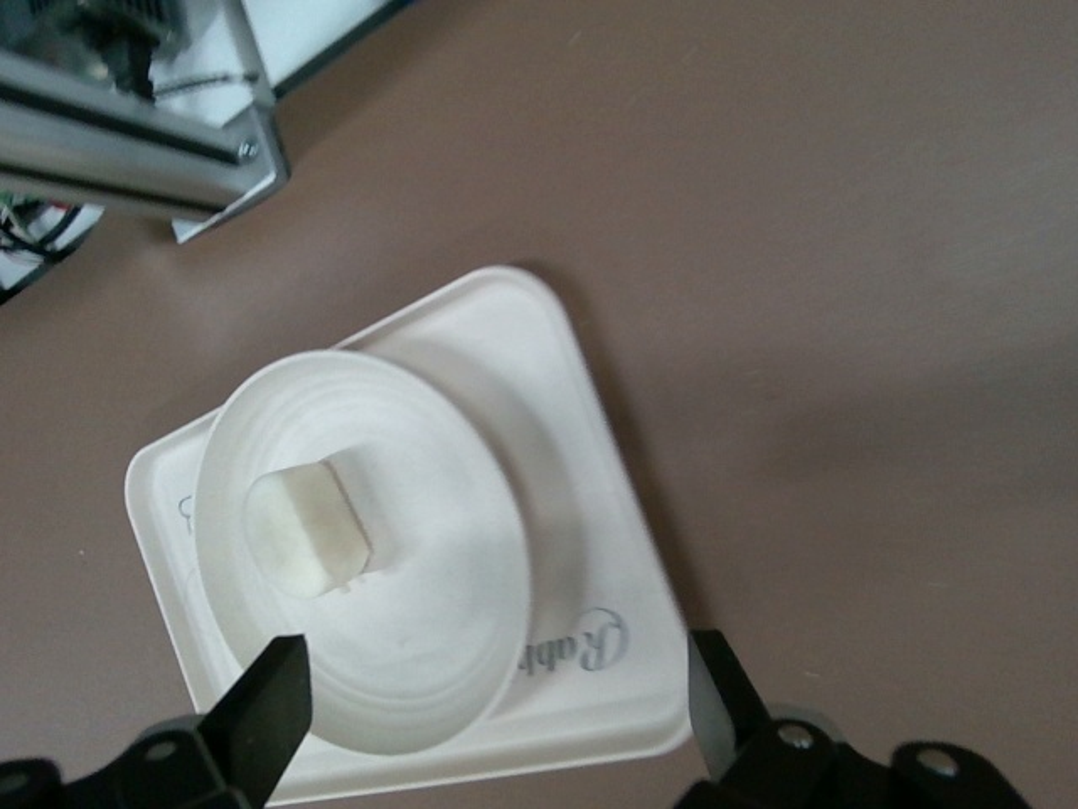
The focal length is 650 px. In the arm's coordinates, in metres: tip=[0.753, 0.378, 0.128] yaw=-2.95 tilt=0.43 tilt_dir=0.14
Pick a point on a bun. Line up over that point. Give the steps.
Bun: pixel (312, 531)
Where the gripper would land: (637, 522)
Gap right in the picture ≈ -0.142 m
Gap up in the picture ≈ -0.008 m
Picture right, in the arm's axes = (cos(yaw), sin(yaw)) = (cos(-2.95), sin(-2.95)) = (-0.982, -0.190)
Picture up, in the arm's axes = (-sin(yaw), cos(yaw)) = (0.190, -0.982)
Move = gap right × picture right + gap up × picture up = -0.142 × (-0.982, -0.190) + (-0.008) × (0.190, -0.982) = (0.138, 0.035) m
New position = tip + move = (0.753, 0.378) + (0.138, 0.035) = (0.891, 0.413) m
Length of the move = √(0.138² + 0.035²) = 0.142 m
Lined up before moving (within 0.02 m)? 0.142 ≥ 0.02, so no
